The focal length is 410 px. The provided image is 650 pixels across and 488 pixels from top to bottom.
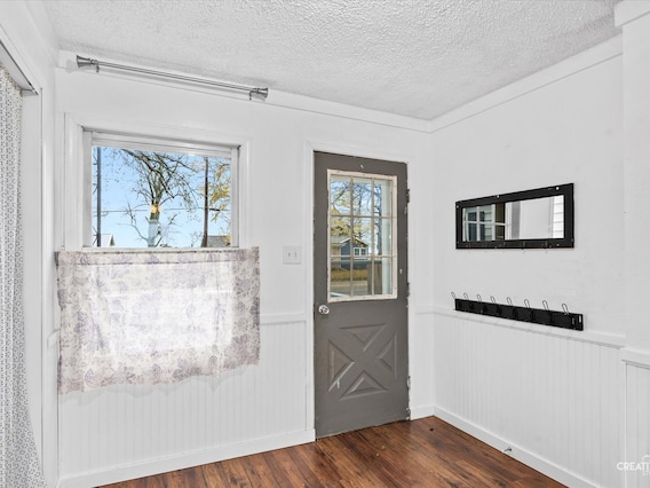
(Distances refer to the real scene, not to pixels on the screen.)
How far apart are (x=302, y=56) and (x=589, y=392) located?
8.25 feet

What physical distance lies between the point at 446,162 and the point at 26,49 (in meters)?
2.76

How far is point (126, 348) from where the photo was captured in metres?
2.46

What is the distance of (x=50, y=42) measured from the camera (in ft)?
7.14

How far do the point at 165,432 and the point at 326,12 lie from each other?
2566 millimetres

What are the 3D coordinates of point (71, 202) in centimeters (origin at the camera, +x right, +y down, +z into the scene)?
(-145, -24, 240)

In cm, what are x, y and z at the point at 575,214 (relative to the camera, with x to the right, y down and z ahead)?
(147, -17, 236)

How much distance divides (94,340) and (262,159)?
5.01 ft

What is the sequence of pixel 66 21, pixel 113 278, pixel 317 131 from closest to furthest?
pixel 66 21, pixel 113 278, pixel 317 131

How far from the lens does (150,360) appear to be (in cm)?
251

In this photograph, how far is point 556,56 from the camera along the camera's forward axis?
2383mm

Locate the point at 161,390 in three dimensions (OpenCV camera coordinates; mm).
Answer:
(-1011, 907, 2582)

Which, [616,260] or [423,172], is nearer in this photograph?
[616,260]

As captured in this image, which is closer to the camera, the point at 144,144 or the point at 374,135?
the point at 144,144

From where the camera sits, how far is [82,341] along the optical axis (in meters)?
2.36

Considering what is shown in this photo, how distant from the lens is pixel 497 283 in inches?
113

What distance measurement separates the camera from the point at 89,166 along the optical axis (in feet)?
8.33

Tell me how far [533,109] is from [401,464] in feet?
8.03

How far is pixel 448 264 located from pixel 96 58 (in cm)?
279

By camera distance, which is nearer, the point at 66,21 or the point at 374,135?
the point at 66,21

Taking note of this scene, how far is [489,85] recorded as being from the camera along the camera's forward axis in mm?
2801

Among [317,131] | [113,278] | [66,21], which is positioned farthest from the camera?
[317,131]

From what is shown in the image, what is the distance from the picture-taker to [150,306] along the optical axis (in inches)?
99.3
